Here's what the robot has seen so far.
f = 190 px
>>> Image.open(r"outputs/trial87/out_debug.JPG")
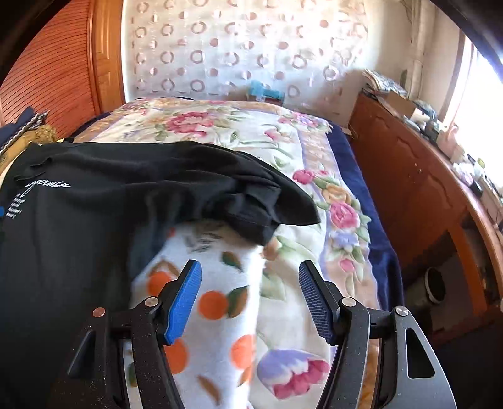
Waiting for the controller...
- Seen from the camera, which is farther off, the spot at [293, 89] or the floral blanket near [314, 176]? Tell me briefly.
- The spot at [293, 89], it's more distant.
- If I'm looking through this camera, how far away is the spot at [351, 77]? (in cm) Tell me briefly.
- It's about 129.1 cm away.
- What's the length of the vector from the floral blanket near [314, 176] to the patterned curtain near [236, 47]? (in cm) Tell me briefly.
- About 151.1 cm, straight-line.
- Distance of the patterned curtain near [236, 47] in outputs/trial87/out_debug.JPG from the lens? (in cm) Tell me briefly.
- 126.7 cm.
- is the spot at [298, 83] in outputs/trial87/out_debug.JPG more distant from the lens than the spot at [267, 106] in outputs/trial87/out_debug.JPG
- Yes.
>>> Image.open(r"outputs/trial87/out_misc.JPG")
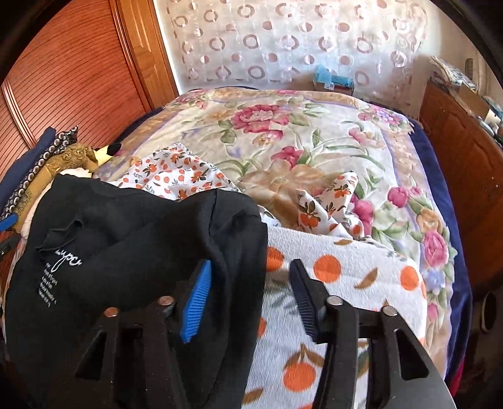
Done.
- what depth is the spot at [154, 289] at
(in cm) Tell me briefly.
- The camera is 13.0 cm from the spot at [154, 289].
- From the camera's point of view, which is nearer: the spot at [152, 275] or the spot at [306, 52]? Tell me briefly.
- The spot at [152, 275].
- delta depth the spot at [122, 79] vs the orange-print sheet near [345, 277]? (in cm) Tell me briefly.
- Depth difference is 56.6 cm.
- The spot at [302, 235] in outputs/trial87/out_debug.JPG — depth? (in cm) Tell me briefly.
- Maybe 48.6 cm.
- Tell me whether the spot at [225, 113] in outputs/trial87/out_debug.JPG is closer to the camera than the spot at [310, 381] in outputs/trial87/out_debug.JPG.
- No.
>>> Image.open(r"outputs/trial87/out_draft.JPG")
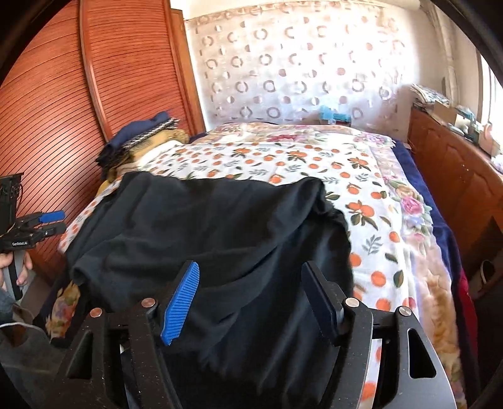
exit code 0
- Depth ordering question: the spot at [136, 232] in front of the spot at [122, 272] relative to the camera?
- No.
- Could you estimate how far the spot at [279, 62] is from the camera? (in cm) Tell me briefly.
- About 155.8 cm from the camera.
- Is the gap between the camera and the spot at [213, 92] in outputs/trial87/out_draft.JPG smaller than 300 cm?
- Yes.
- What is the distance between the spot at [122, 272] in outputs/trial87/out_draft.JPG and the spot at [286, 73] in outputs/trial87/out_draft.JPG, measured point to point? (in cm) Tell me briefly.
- Estimated: 214.5 cm.
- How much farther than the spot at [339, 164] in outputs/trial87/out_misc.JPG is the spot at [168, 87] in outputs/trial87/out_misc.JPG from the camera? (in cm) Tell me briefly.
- Approximately 122.0 cm.
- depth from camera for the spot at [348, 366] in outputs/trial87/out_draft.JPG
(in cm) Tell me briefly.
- Estimated at 4.0 cm.
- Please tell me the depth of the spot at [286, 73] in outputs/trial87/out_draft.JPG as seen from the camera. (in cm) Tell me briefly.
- 163.2 cm, roughly.
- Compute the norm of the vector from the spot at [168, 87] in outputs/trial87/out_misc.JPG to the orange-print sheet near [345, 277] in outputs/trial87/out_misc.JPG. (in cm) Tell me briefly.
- Approximately 236.1 cm.
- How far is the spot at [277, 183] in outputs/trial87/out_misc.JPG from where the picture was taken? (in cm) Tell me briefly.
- Roughly 47.0 cm.
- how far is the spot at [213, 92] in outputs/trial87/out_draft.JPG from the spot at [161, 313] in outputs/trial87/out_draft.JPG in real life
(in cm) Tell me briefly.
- They're about 249.3 cm apart.
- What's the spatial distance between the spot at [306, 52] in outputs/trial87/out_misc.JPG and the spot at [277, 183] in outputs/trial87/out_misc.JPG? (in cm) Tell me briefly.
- Roughly 143.0 cm.
